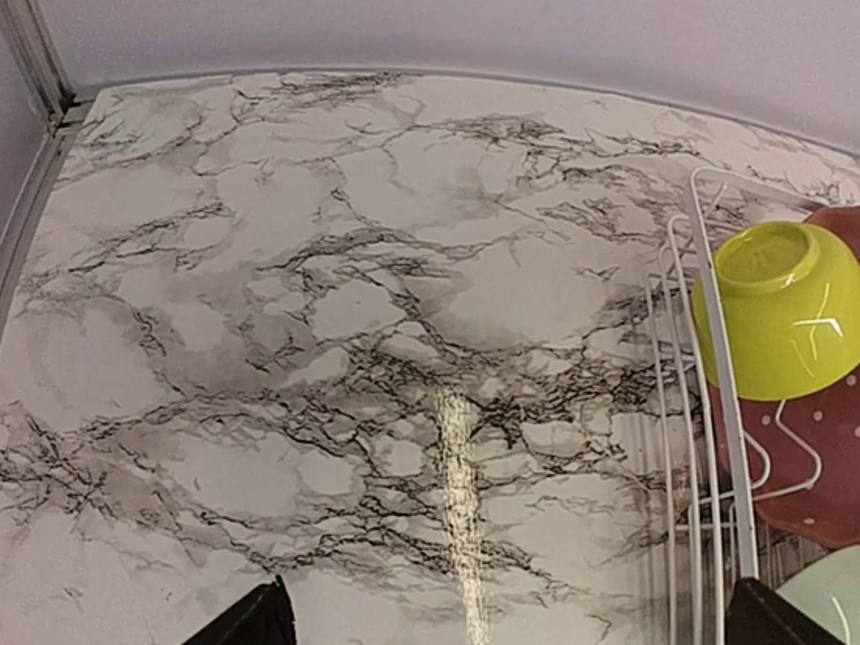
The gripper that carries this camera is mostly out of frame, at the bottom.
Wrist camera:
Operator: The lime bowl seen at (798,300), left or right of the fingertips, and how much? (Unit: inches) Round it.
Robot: Right: 5 in.
